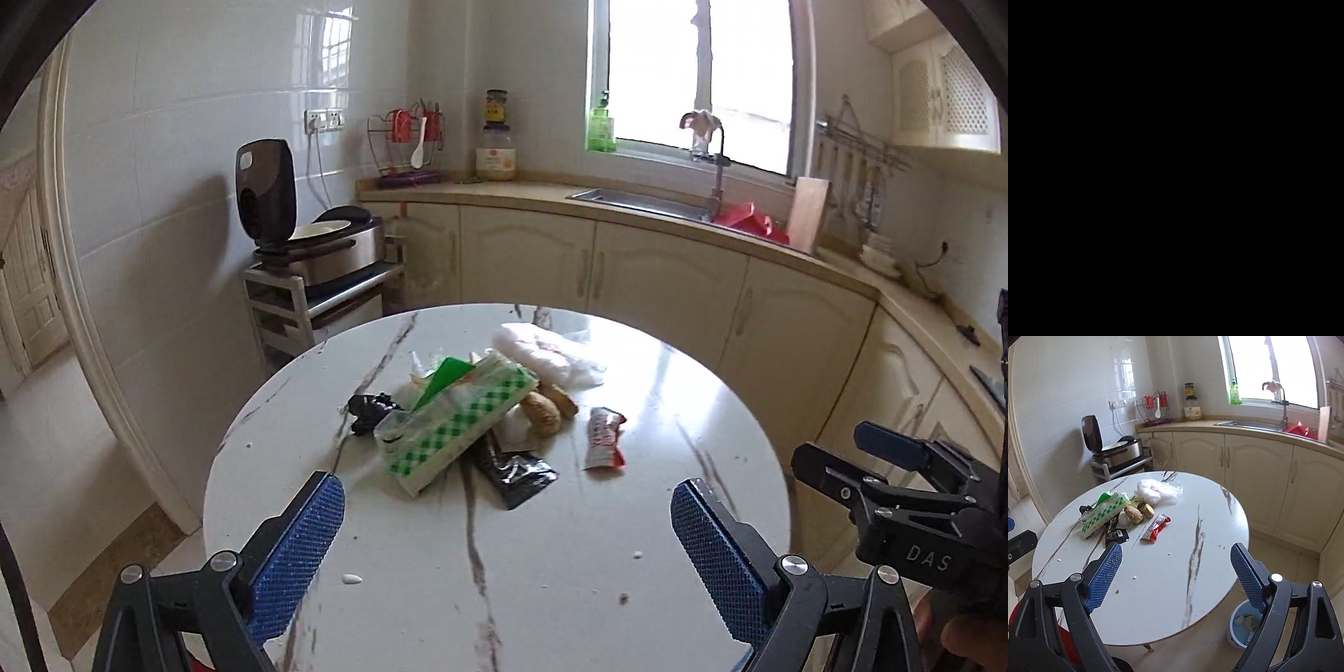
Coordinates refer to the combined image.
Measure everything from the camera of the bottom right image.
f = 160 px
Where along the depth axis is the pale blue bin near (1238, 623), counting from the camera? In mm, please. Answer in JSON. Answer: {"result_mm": 528}
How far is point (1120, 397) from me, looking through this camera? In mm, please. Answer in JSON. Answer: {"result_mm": 973}
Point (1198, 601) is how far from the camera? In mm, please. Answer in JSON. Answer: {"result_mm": 170}
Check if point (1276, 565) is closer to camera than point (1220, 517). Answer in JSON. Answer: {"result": false}
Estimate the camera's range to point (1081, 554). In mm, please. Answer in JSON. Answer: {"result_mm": 252}
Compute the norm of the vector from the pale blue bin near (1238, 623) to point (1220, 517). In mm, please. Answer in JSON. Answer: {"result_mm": 599}
